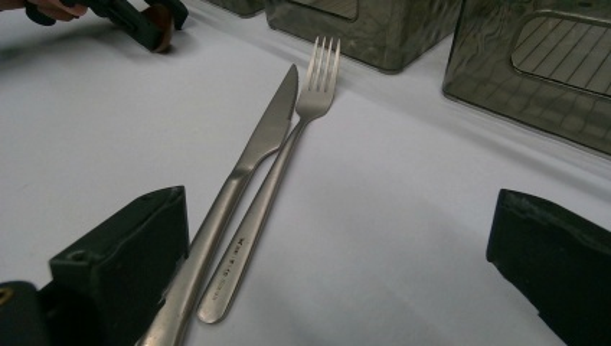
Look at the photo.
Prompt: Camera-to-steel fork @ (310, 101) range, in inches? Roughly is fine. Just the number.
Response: 8

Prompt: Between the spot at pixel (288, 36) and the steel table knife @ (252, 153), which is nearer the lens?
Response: steel table knife @ (252, 153)

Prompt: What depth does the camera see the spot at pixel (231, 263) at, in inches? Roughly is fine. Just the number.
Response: 6

